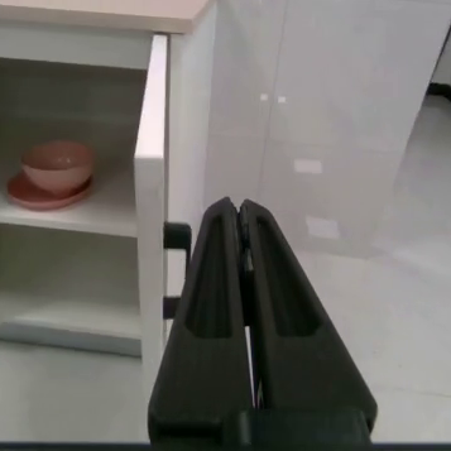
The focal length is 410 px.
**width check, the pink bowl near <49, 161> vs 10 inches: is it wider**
No.

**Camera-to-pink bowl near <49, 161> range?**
Approximately 33 inches.

